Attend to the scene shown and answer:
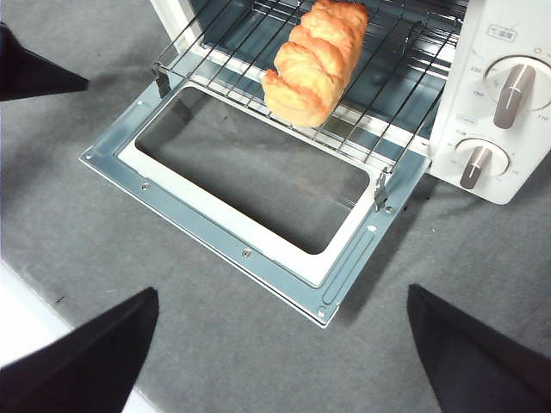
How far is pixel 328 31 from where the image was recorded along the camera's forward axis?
29.2 cm

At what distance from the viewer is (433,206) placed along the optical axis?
1.159 feet

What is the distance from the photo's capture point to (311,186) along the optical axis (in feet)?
1.255

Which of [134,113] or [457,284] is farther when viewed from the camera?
[134,113]

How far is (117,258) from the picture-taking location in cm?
38.2

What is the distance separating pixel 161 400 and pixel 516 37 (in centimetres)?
34.7

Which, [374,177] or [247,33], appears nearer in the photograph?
[374,177]

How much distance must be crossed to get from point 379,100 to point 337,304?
0.673ft

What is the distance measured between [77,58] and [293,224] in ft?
1.276

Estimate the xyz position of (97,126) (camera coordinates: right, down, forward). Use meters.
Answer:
(-0.219, -0.093, 0.463)

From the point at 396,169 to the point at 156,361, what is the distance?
0.867 ft

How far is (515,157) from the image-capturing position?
0.259 metres

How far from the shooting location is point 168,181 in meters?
0.368

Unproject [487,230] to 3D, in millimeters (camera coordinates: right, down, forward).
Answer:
(176, 21, 334)

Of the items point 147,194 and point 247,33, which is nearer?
point 147,194

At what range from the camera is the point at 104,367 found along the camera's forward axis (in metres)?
0.092

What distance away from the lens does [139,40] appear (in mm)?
519

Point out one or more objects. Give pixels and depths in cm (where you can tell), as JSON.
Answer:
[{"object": "bread", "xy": [314, 60], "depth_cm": 28.6}, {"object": "black point", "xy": [47, 77]}, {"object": "door", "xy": [250, 249], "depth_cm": 32.7}]
